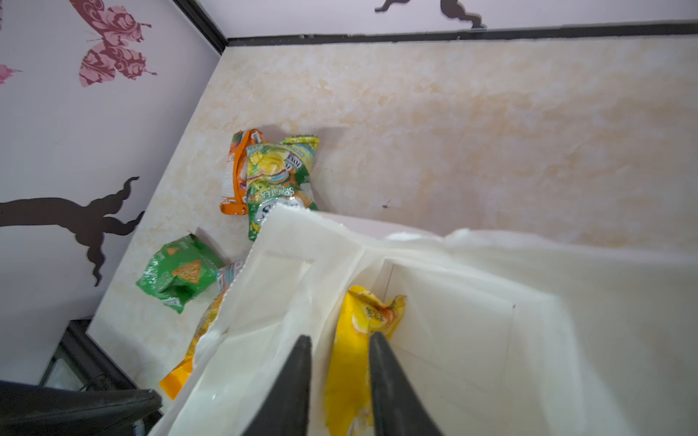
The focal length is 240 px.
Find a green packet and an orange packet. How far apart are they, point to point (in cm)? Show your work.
Green packet: at (183, 267), depth ≈ 40.2 cm
Orange packet: at (233, 191), depth ≈ 44.5 cm
Offset in the image plane ≈ 13.6 cm
Depth offset = 44.5 - 40.2 = 4.3 cm
Total distance = √(offset in the image plane² + depth offset²) = √(13.6² + 4.3²) = 14.3 cm
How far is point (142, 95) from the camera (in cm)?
56.9
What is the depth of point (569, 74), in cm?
33.6
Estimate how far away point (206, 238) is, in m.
0.48
